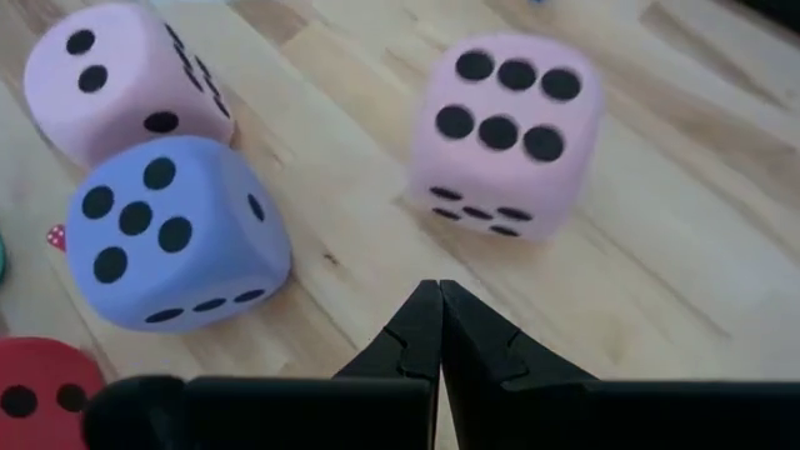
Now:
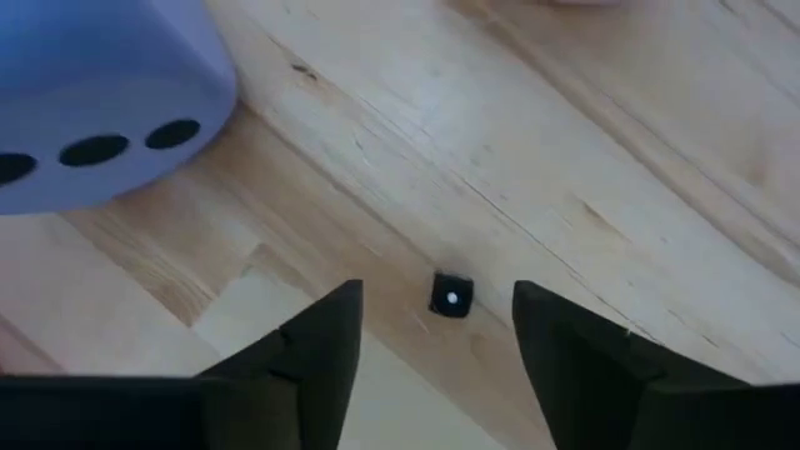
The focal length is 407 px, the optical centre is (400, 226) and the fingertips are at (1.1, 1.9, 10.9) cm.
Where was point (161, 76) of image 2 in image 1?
[250, 274]
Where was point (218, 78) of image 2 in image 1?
[278, 269]
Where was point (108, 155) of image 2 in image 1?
[214, 306]
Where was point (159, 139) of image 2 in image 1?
[241, 298]
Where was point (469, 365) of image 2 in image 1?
out of view
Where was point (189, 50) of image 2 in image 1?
[266, 260]
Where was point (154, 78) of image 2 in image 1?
[246, 275]
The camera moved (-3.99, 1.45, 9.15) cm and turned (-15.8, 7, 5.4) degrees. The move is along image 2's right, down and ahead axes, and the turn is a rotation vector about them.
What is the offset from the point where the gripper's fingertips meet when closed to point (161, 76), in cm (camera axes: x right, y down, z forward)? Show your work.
Same point in image 1: (250, 274)
Lens distortion: small
With the camera's turn undone = (250, 274) rotated by (15.8, -7, -5.4) degrees = (190, 178)
Disparity in y = 178 - 76 = 102 px
Pixels from centre = 178 - 226 = -48 px
Depth = (focal length × move down - pixels from centre × move ahead) / disparity = (407 × 1.45 - (-48) × 9.15) / 102 = (590.15 - (-439.2)) / 102 = 1029.35 / 102 = 10.1 cm
Right of the camera = (x - centre x) × depth / focal length = (161 - 400) × 10.1 / 407 = -5.9 cm
Down from the camera = (y - centre y) × depth / focal length = (76 - 226) × 10.1 / 407 = -3.7 cm
From the fingertips = (right, down, depth) - fingertips = (-5.9, -3.7, 10.1) - (1.1, 1.9, 10.9) = (-7.0, -5.6, -0.8) cm
Between the fingers? no
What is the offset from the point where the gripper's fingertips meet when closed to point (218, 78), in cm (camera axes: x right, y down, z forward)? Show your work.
Same point in image 1: (278, 269)
Lens distortion: small
With the camera's turn undone = (278, 269) rotated by (15.8, -7, -5.4) degrees = (220, 170)
Disparity in y = 170 - 78 = 92 px
Pixels from centre = 170 - 226 = -56 px
Depth = (focal length × move down - pixels from centre × move ahead) / disparity = (407 × 1.45 - (-56) × 9.15) / 92 = (590.15 - (-512.4)) / 92 = 1102.55 / 92 = 12.0 cm
Right of the camera = (x - centre x) × depth / focal length = (218 - 400) × 12.0 / 407 = -5.4 cm
Down from the camera = (y - centre y) × depth / focal length = (78 - 226) × 12.0 / 407 = -4.4 cm
From the fingertips = (right, down, depth) - fingertips = (-5.4, -4.4, 12.0) - (1.1, 1.9, 10.9) = (-6.5, -6.3, 1.1) cm
Between the fingers? no
